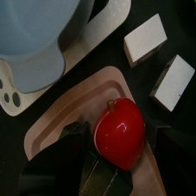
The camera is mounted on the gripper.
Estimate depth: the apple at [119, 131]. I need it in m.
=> 0.121 meters
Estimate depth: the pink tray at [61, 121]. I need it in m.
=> 0.178 meters
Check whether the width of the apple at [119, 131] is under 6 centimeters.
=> yes
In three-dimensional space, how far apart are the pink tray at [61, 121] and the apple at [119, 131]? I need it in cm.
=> 9.2 centimeters
